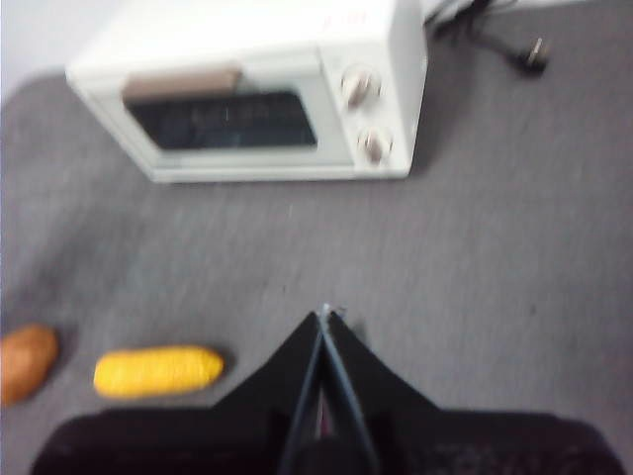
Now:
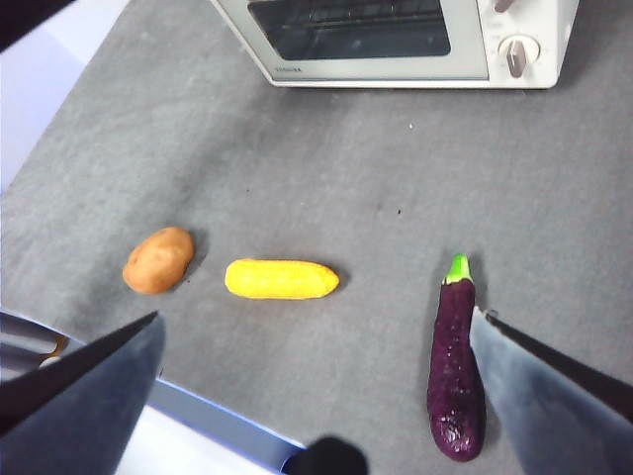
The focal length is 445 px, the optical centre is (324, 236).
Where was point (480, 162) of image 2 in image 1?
[354, 239]
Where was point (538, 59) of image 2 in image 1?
[391, 149]
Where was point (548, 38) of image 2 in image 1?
[396, 131]
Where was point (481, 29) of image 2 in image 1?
[341, 124]
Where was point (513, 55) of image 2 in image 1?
[371, 146]
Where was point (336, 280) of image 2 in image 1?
[221, 365]
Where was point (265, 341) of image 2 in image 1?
hidden
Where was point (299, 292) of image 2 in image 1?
[179, 383]
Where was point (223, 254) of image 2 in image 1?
[93, 351]
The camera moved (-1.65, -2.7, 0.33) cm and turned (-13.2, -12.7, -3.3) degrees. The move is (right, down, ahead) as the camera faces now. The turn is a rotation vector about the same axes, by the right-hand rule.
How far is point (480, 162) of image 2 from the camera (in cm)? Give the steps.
Same point in image 1: (354, 239)
Lens distortion: small
Without the rotation = (354, 239) rotated by (13.2, 12.7, 3.3) degrees = (462, 137)
Shift in y = 137 − 162 = -25 px
Pixels from centre = 137 − 236 = -99 px
Depth = (focal length × move down − pixels from centre × move ahead) ÷ shift = (445 × (-2.7) − (-99) × 0.33) ÷ (-25) = (-1201.5 − (-32.67)) ÷ (-25) = -1168.83 ÷ (-25) = 46.8 cm
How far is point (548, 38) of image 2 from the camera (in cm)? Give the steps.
Same point in image 1: (396, 131)
Lens distortion: small
Without the rotation = (396, 131) rotated by (13.2, 12.7, 3.3) degrees = (525, 10)
Shift in y = 10 − 38 = -28 px
Pixels from centre = 10 − 236 = -226 px
Depth = (focal length × move down − pixels from centre × move ahead) ÷ shift = (445 × (-2.7) − (-226) × 0.33) ÷ (-28) = (-1201.5 − (-74.58)) ÷ (-28) = -1126.92 ÷ (-28) = 40.2 cm
